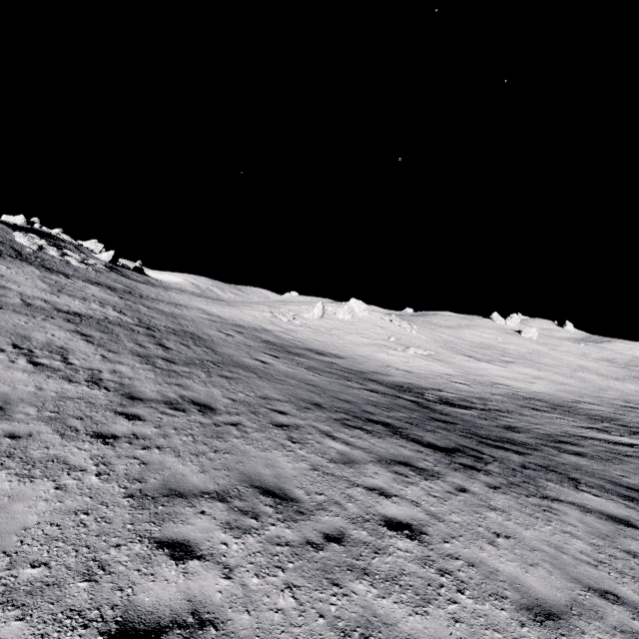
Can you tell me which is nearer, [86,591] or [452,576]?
[86,591]

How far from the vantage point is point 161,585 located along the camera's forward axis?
367 centimetres

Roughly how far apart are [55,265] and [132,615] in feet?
112

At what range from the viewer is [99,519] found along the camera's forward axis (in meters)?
4.36

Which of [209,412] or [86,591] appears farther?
[209,412]

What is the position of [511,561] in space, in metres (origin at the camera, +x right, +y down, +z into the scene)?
(3.32, 4.19, 5.52)

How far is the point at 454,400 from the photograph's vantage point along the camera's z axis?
2017cm

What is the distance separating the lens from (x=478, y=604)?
4.45 meters

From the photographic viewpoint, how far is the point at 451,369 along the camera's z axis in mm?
32781

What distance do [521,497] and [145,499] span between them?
28.2 ft

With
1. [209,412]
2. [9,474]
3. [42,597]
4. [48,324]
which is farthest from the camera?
[48,324]

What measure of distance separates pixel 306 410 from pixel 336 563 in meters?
6.18

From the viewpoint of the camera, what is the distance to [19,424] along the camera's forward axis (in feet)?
19.8

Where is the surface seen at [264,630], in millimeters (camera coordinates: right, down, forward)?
(-598, 3358, 3449)

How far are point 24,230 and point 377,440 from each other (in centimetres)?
4911

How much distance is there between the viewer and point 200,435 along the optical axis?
23.9ft

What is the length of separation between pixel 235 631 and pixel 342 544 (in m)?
2.05

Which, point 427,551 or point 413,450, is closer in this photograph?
point 427,551

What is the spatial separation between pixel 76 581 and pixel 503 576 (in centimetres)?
597

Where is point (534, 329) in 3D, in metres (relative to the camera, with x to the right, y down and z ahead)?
(47.69, 2.32, 70.81)

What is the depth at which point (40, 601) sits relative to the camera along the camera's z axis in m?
3.22

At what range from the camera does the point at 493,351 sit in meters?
48.9

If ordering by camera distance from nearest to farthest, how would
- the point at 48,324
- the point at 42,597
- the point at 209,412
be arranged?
1. the point at 42,597
2. the point at 209,412
3. the point at 48,324
